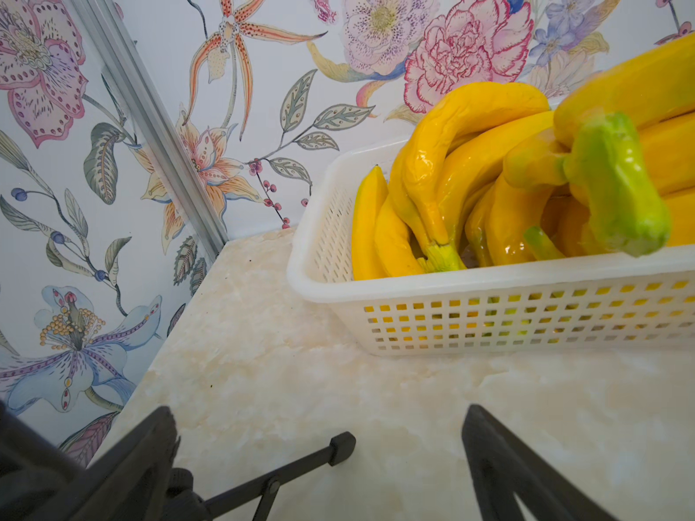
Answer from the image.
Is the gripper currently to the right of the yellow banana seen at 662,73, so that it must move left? No
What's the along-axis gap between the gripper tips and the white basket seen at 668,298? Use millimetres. 66
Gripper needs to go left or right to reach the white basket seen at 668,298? right
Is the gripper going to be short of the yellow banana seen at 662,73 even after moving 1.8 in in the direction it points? Yes
